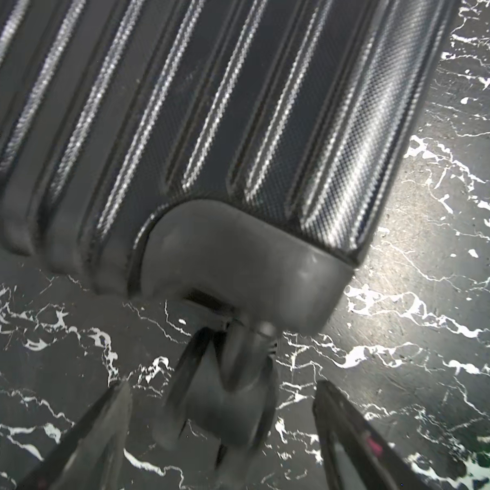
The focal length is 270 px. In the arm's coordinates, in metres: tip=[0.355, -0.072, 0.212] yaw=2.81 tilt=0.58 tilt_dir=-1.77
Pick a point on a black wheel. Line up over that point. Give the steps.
Black wheel: pixel (223, 406)
Going straight down, the gripper lands at: (228, 384)
Error right in the picture ~ -0.002 m
Error up in the picture ~ -0.008 m
Picture right, in the arm's axes = (cos(yaw), sin(yaw)) = (cos(2.81), sin(2.81)) = (-0.946, 0.326)
Picture up, in the arm's axes = (-sin(yaw), cos(yaw)) = (-0.326, -0.946)
Move = error right * picture right + error up * picture up = -0.002 * (-0.946, 0.326) + (-0.008) * (-0.326, -0.946) = (0.005, 0.007) m
Target = tip + move = (0.355, -0.072) + (0.005, 0.007) = (0.360, -0.065) m
Distance to move = sqrt(0.005**2 + 0.007**2) = 0.009 m
Lined up before moving (within 0.02 m)? 0.009 < 0.02, so yes
